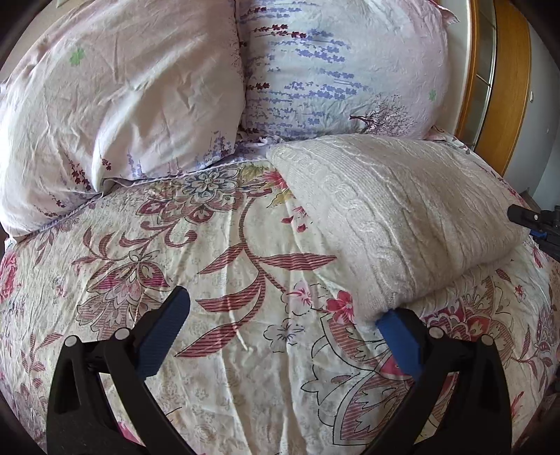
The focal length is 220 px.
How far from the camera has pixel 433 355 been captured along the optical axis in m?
0.051

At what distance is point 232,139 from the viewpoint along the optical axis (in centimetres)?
25.1

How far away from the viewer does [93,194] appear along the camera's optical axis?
0.708 ft

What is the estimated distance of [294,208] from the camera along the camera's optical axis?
20.9 centimetres

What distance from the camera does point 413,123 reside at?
0.294m

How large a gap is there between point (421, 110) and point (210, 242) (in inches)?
15.08

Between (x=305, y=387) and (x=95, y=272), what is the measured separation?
20.7 cm

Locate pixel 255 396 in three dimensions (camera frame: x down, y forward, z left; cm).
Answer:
(9.6, 9.6, 1.3)

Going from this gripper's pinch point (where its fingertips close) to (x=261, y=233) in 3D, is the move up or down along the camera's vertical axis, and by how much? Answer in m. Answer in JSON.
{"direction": "up", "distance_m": 0.030}

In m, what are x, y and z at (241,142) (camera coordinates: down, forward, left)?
(-0.117, 0.274, 0.051)

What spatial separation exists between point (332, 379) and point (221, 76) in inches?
11.56

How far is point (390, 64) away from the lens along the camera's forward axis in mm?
210

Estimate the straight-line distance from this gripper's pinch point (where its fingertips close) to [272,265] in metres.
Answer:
0.035

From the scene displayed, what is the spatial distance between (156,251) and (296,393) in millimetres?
158

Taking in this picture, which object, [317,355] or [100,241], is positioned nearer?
[317,355]

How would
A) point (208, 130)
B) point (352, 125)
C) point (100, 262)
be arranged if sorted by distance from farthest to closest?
1. point (352, 125)
2. point (208, 130)
3. point (100, 262)

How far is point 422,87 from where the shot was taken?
23.7cm

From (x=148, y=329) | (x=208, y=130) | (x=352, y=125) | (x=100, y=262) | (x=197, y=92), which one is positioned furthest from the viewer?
(x=352, y=125)

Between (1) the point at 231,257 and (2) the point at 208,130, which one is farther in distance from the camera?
(2) the point at 208,130

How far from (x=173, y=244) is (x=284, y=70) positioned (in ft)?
0.797

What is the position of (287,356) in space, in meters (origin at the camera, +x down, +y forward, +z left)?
(0.078, 0.115, -0.005)

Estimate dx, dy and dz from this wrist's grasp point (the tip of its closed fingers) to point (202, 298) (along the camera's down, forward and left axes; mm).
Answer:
(15, 13, 55)

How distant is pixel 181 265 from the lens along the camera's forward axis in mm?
163

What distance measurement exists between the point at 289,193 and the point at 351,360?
6.63 inches

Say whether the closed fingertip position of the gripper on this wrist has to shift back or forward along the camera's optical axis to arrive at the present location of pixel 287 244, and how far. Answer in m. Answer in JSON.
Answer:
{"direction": "forward", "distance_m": 0.048}

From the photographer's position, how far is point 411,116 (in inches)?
11.10

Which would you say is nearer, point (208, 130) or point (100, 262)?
point (100, 262)
